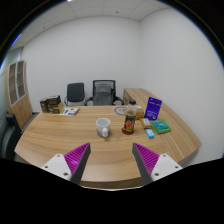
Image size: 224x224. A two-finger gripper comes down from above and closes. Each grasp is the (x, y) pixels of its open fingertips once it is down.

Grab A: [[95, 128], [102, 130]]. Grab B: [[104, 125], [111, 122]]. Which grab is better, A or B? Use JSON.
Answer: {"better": "B", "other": "finger_hits_object"}

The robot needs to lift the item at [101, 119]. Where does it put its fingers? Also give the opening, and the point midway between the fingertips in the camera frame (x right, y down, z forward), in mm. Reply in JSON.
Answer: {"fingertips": [[95, 128], [108, 132]], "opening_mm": 90, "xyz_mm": [-64, 114, 516]}

